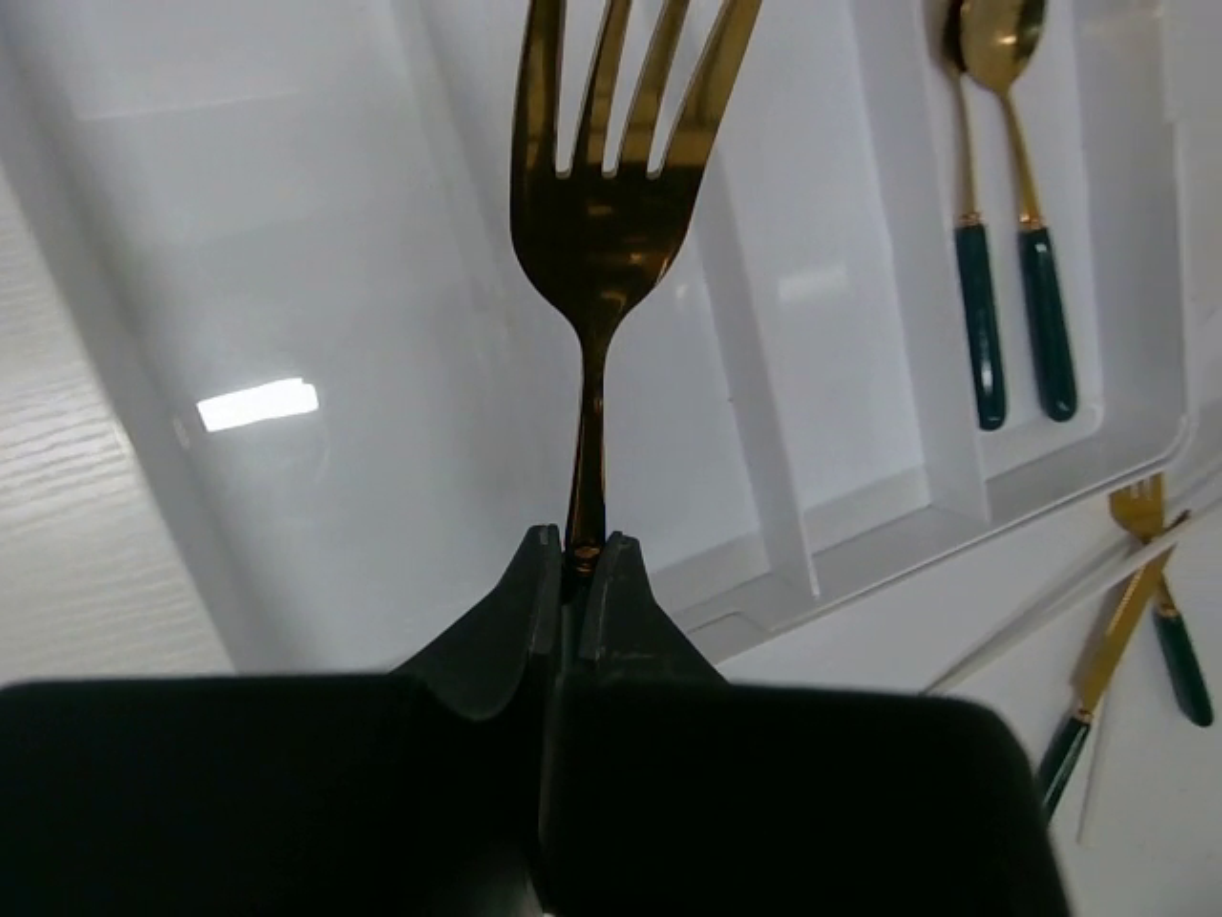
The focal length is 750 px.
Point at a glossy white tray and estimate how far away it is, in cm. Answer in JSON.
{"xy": [260, 186], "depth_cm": 22.3}
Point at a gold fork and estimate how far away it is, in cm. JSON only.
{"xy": [600, 234], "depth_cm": 12.8}
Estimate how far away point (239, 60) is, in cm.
21.5
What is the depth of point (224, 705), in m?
0.033
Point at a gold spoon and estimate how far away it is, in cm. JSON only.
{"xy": [999, 29], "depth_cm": 27.0}
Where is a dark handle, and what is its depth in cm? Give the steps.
Pixel: (1045, 314)
Edges: (1033, 230), (1062, 421)
Size in the image = sqrt((1062 - 1033)^2 + (421 - 230)^2) = 193 px
Real size: about 8.2 cm
Distance from the camera = focal length * real size / size in the image = 750 * 8.2 / 193 = 31.9 cm
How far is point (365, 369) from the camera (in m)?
0.243
